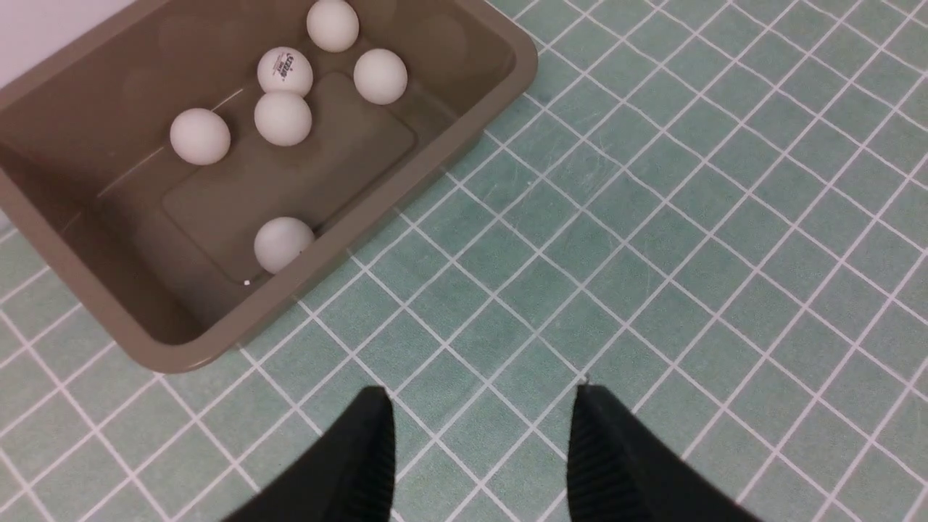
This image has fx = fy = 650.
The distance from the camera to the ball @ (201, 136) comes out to 18 in.
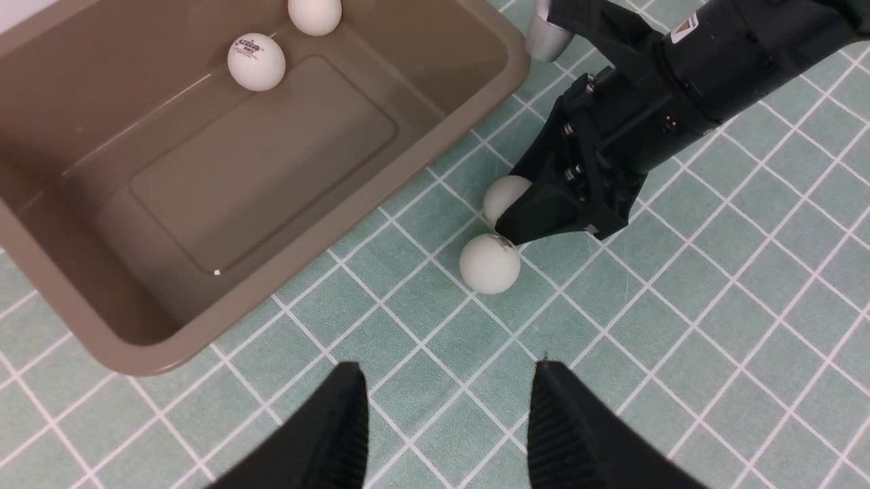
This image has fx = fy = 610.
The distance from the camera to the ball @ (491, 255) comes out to 15 in.
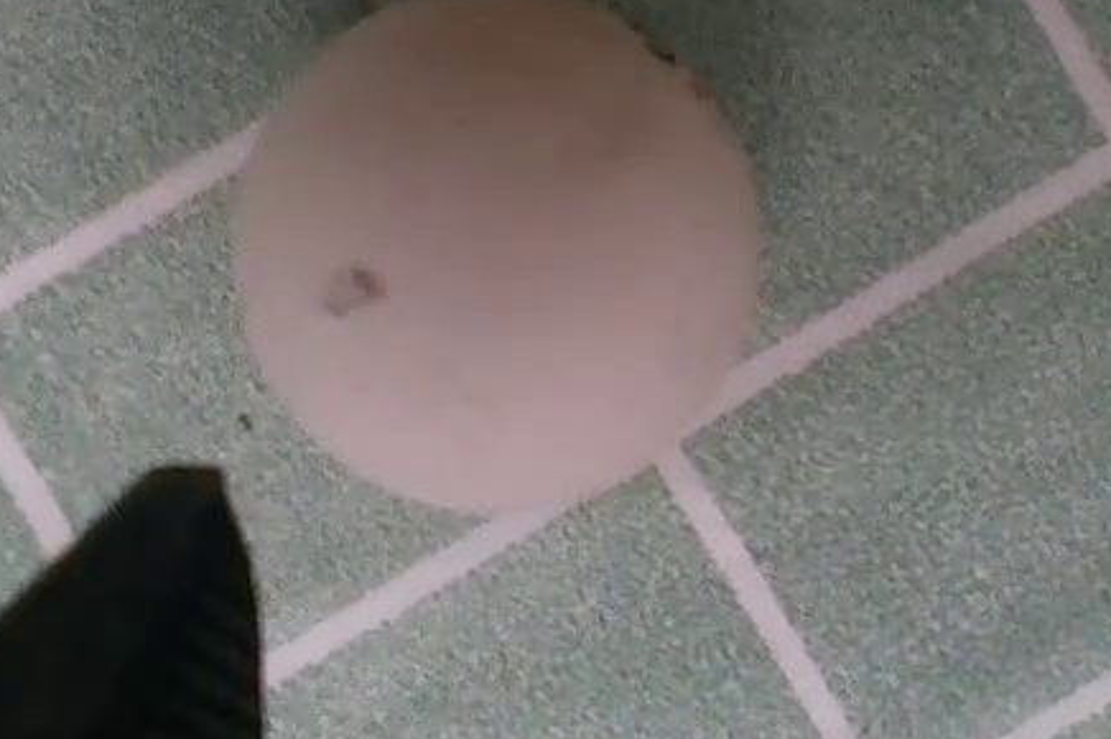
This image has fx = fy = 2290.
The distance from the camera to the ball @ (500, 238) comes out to 6 in.
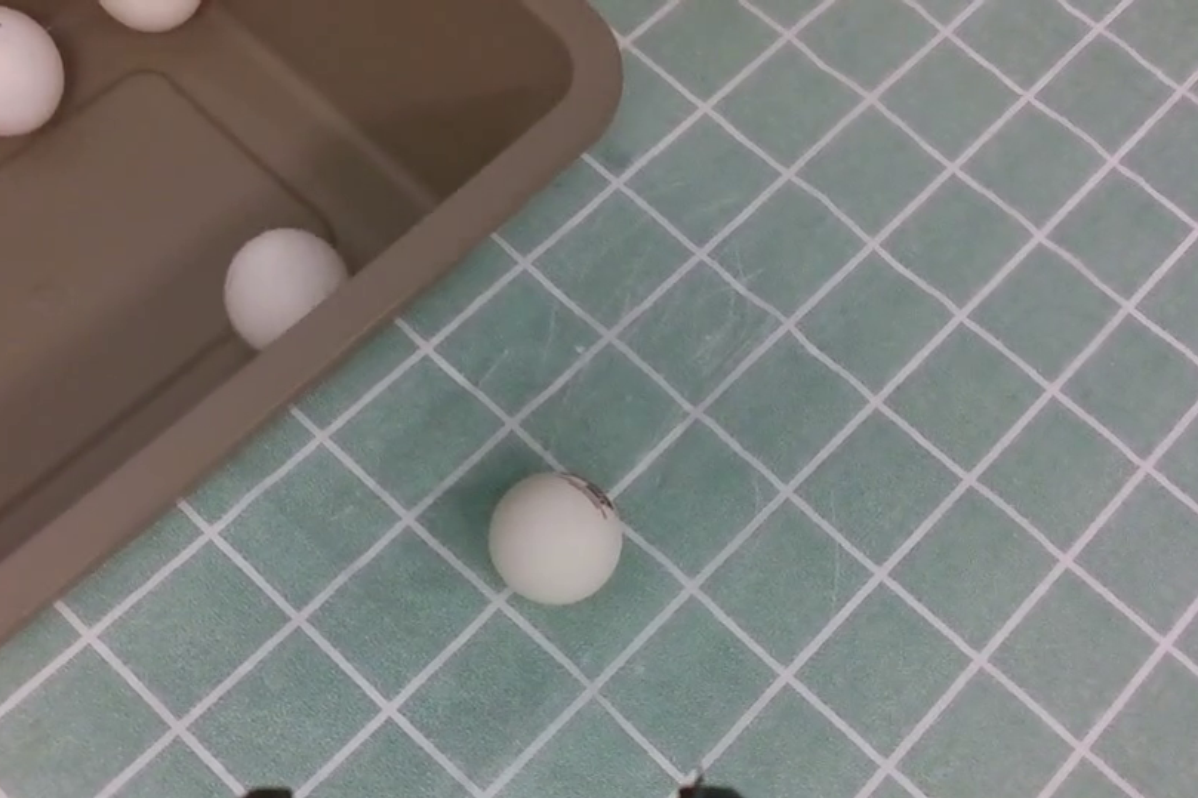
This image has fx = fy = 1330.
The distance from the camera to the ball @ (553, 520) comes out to 15 in.
